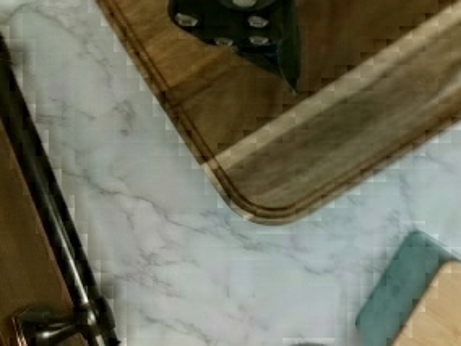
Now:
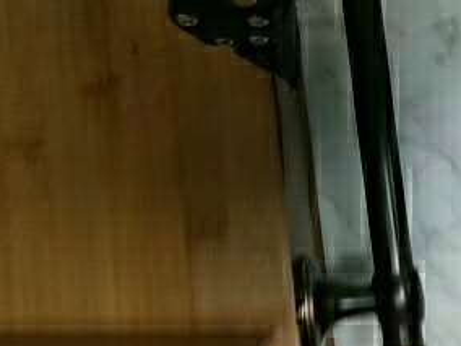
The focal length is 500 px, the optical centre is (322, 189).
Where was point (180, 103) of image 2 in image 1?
out of view
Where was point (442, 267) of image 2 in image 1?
[162, 277]
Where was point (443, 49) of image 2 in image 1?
[125, 123]
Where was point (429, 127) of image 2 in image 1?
[130, 181]
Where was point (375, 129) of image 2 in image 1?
[49, 213]
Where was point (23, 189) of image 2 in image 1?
out of view
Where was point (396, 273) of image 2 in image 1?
[86, 303]
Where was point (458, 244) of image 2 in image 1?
[170, 259]
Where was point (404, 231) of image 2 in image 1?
[89, 275]
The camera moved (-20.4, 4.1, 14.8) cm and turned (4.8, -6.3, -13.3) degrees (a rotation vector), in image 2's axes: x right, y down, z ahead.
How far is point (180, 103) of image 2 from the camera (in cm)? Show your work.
Same point in image 1: out of view, so can't triangulate
Depth by eye ≈ 24.1 cm
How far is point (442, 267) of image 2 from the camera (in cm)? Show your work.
Same point in image 1: (162, 277)
Lens distortion: small
With the camera's turn undone = (162, 277) rotated by (-4.8, 6.3, 13.3) degrees = (198, 285)
Parallax in x = 198 - 442 = -244 px
Pixels from centre = 198 - 322 = -124 px
Depth = (focal length · move right - pixels from centre · move ahead) / parallax = (500 · (-20.4) - (-124) · 14.8) / (-244) = (-10200 - (-1835.2)) / (-244) = -8364.8 / (-244) = 34.3 cm
